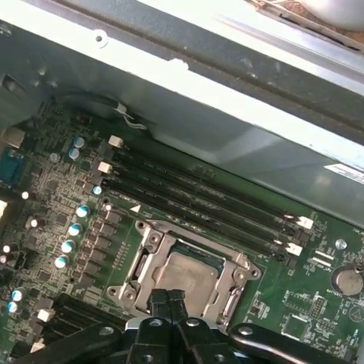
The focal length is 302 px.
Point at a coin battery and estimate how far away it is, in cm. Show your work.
Pixel: (347, 280)
Edge pixels: (347, 264), (347, 296)
Size in pixels = 296 − 264 = 32 px
True size ≈ 2.3 cm
Distance = focal length × true size / size in pixels = 302 × 2.3 / 32 = 21.7 cm
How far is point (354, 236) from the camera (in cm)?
22.8
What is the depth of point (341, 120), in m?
0.080
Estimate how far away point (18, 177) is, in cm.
22.9
